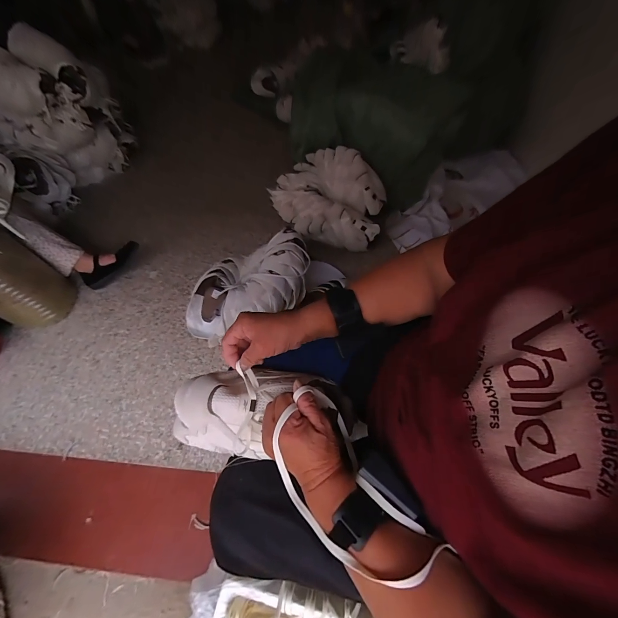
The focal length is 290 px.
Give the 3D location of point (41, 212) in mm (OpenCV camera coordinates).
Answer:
(-1101, -398, 1177)

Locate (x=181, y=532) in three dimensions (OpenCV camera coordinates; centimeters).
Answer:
(-30.5, 53.4, 68.4)

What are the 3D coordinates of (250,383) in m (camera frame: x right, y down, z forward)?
(-0.080, 0.101, 0.389)

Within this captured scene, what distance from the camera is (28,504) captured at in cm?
73.4

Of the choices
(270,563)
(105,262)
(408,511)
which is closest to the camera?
(408,511)

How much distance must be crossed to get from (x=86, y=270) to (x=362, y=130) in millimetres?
1072

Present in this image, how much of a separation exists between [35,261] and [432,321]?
1.169 meters

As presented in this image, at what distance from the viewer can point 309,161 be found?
1069 mm

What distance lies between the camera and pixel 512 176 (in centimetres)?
118.1

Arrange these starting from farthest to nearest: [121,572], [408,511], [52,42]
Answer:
[52,42] → [121,572] → [408,511]

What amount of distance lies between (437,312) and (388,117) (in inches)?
35.09

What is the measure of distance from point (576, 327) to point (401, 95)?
40.87 inches

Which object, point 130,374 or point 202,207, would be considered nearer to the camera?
point 130,374

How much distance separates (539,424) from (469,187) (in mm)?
1267

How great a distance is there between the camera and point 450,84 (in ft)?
3.166

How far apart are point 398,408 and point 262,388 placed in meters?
0.179

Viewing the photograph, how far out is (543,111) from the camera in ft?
3.749

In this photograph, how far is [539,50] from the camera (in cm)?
99.2

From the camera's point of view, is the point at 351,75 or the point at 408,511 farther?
the point at 351,75

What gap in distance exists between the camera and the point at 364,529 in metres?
0.276

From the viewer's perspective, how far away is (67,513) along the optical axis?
0.716 m

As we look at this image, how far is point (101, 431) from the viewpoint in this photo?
810 mm

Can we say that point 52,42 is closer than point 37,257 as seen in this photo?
No
